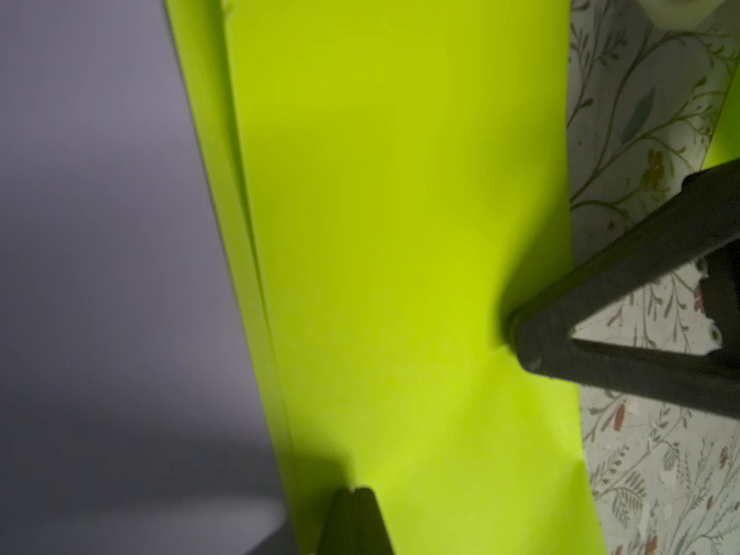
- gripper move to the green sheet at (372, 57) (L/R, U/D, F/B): Right: 0.4 cm, up: 9.0 cm, forward: 2.6 cm
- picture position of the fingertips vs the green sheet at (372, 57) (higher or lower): Lower
